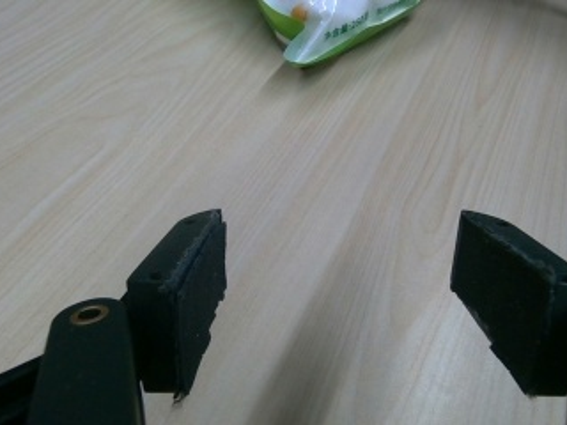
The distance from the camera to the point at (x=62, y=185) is 18cm.
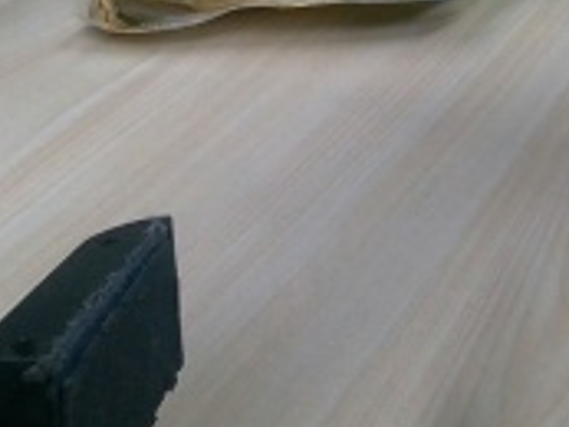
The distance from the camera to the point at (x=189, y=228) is 20cm.
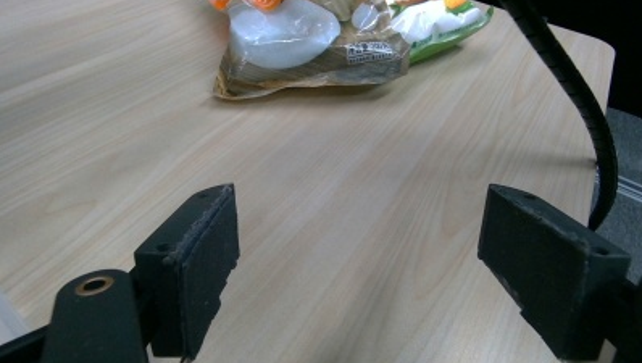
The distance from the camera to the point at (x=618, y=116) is 129cm.
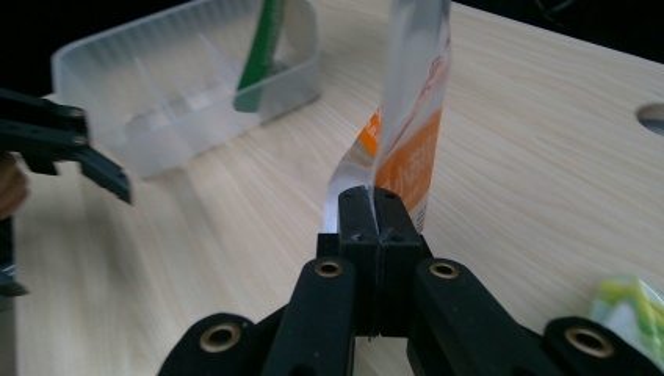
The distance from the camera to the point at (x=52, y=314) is 25cm.
